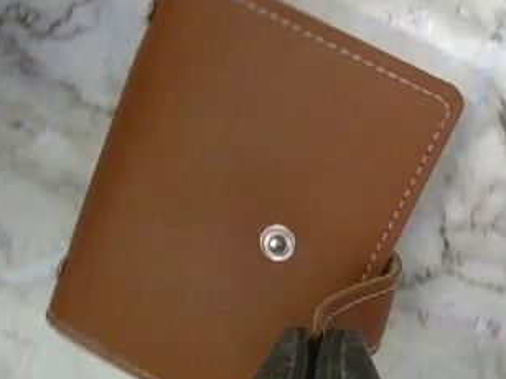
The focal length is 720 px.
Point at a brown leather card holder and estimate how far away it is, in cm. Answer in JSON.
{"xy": [279, 134], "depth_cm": 16.8}
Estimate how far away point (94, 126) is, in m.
0.193
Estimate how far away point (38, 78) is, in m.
0.192
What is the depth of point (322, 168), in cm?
16.8
